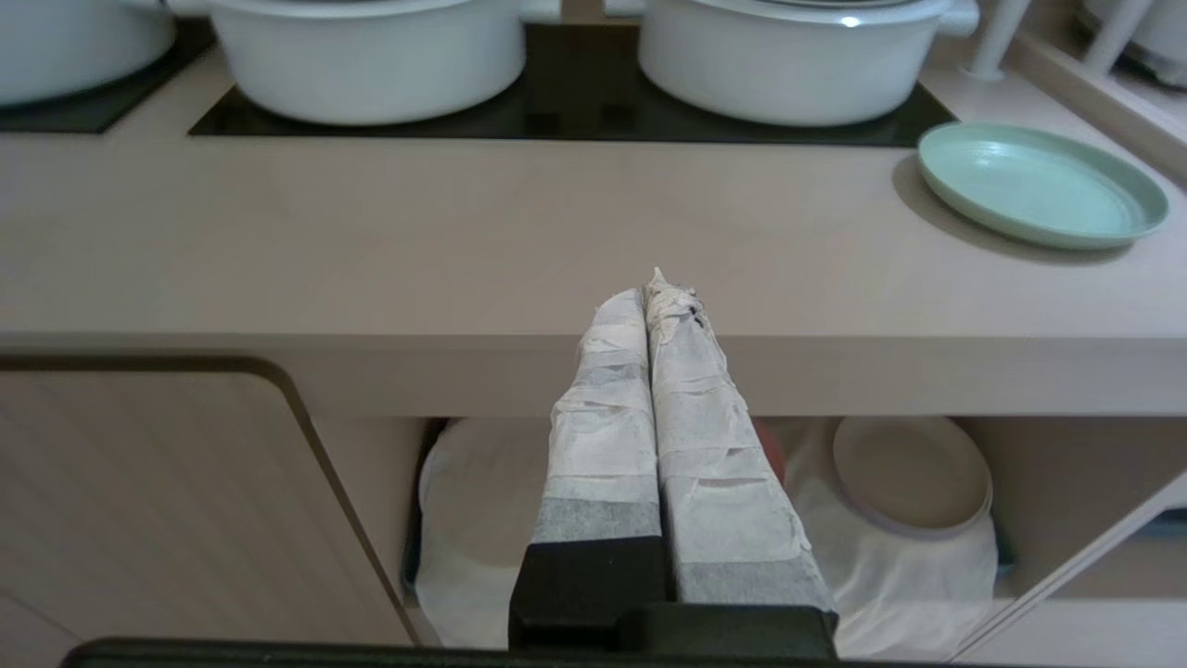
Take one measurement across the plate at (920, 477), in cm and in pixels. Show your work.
True size: about 19.6 cm
Opposite edges: (838, 477), (989, 477)
Size in pixels = 989 - 838 = 151 px
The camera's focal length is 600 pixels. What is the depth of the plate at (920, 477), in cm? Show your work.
Depth = focal length * true size / size in pixels = 600 * 19.6 / 151 = 77.9 cm
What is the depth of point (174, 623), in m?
0.704
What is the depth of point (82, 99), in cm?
61.4
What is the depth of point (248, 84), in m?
0.593
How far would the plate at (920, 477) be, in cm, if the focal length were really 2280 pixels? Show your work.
Depth = focal length * true size / size in pixels = 2280 * 19.6 / 151 = 295.9 cm
